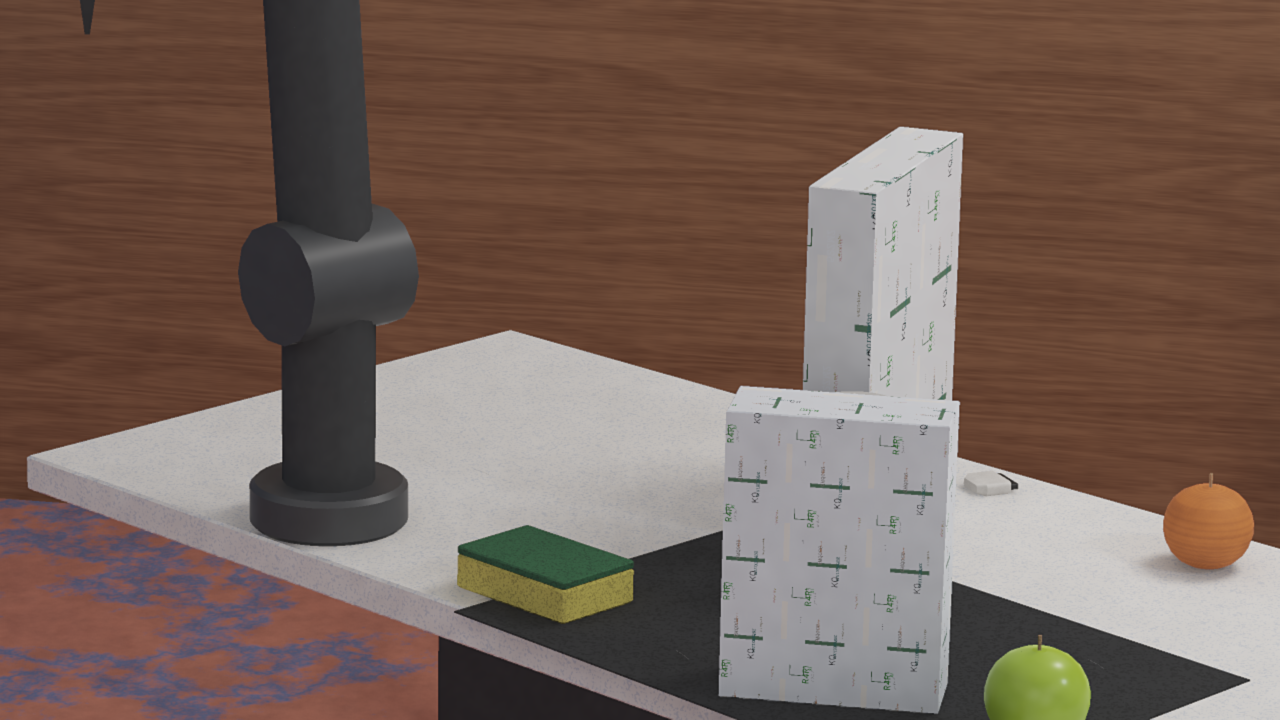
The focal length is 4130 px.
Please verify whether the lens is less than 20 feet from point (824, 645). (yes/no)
yes
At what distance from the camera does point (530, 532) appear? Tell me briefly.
The camera sees point (530, 532) at a depth of 9.9 feet.
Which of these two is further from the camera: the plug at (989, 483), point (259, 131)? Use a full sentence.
Of the plug at (989, 483) and point (259, 131), the one sitting further away is point (259, 131).
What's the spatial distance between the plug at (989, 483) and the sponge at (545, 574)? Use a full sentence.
The sponge at (545, 574) lies at a distance from the plug at (989, 483) of about 1.5 feet.
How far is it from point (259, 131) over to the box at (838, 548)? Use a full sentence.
In the real scene, point (259, 131) and the box at (838, 548) are separated by 10.1 feet, point to point.
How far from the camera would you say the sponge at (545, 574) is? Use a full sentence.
The distance from the camera to the sponge at (545, 574) comes out to 9.6 feet.
